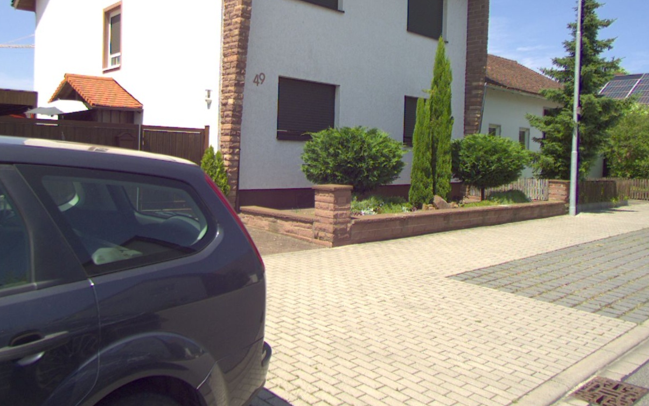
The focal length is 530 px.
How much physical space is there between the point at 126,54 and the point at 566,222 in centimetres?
1105

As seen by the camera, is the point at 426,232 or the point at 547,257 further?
the point at 426,232

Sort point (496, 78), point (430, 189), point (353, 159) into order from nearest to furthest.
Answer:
point (353, 159)
point (430, 189)
point (496, 78)

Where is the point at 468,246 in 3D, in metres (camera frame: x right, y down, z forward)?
(2.26, 0.64, 9.05)

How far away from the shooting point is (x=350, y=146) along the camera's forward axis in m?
9.83

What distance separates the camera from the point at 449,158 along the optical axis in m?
12.9

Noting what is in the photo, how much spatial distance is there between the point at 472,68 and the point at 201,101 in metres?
9.36

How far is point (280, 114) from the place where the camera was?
454 inches

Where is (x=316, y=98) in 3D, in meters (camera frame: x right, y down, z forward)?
(-0.20, -2.31, 12.25)

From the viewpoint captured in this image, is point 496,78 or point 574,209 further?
point 496,78

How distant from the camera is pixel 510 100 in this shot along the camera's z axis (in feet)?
62.1

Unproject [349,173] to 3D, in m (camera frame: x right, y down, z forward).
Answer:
(0.43, -0.53, 10.08)

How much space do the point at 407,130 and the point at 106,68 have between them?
8.38 meters

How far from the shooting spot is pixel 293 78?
1165 cm

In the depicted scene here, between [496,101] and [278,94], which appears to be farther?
[496,101]

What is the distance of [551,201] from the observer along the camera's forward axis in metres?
14.1

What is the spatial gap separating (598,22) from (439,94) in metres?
5.51

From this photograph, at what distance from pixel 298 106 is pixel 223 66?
232cm

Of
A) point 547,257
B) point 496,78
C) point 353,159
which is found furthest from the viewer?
point 496,78

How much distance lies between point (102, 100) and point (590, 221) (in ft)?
37.9

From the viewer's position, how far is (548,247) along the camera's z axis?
9.34 m

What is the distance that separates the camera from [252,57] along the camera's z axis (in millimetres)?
10633

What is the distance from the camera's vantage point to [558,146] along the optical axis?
50.7ft
